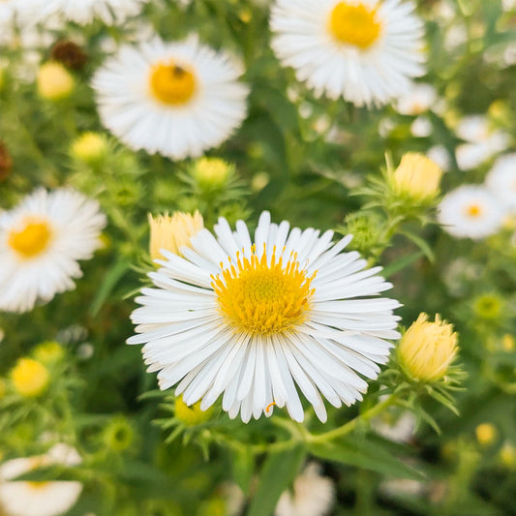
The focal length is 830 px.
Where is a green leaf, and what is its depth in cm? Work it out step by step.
Pixel: (365, 458)
Opposite edges: (310, 444), (422, 473)
Apparent size = sqrt((422 - 310)**2 + (473 - 444)**2) = 116 px
Physical size ~ 1.7 cm
Distance = focal length * physical size / apparent size = 830 * 1.7 / 116 = 12.2 cm
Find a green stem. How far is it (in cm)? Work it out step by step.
Pixel: (354, 421)
Opposite edges: (310, 441), (397, 398)
Apparent size = sqrt((397 - 310)**2 + (441 - 398)**2) = 97 px
Physical size ~ 1.4 cm
Distance = focal length * physical size / apparent size = 830 * 1.4 / 97 = 12.0 cm
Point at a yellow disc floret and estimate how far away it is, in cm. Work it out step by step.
Pixel: (263, 293)
Opposite edges: (215, 291), (312, 295)
Apparent size = sqrt((312 - 215)**2 + (295 - 291)**2) = 97 px
Physical size ~ 1.3 cm
Distance = focal length * physical size / apparent size = 830 * 1.3 / 97 = 11.1 cm
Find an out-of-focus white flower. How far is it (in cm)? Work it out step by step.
Pixel: (170, 96)
Opposite edges: (93, 86), (244, 102)
Apparent size = sqrt((244 - 93)**2 + (102 - 86)**2) = 152 px
Physical size ~ 3.1 cm
Distance = focal length * physical size / apparent size = 830 * 3.1 / 152 = 16.9 cm
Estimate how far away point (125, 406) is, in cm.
18.0
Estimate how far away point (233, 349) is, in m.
0.111
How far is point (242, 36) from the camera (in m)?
0.170
